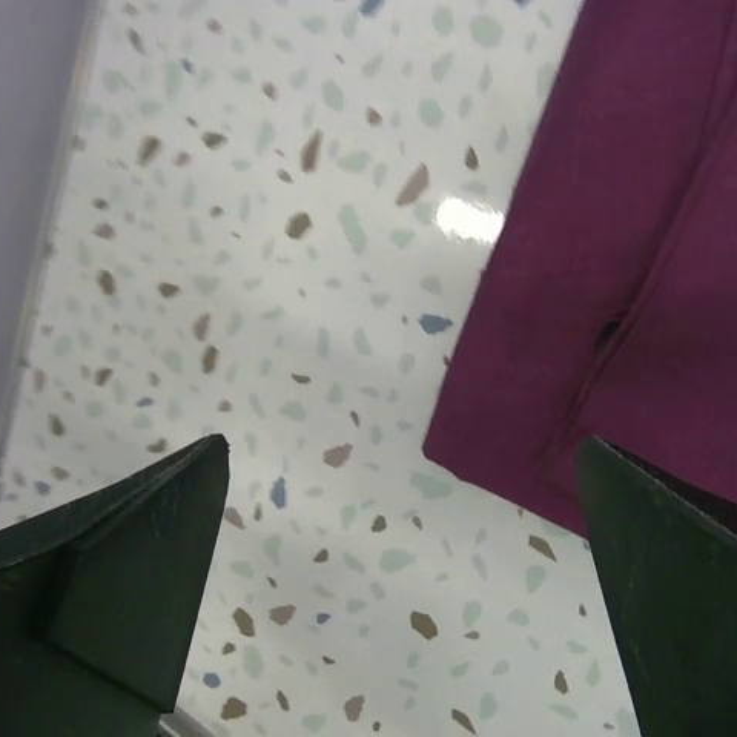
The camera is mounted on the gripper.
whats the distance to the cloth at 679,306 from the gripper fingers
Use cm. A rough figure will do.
About 16cm.
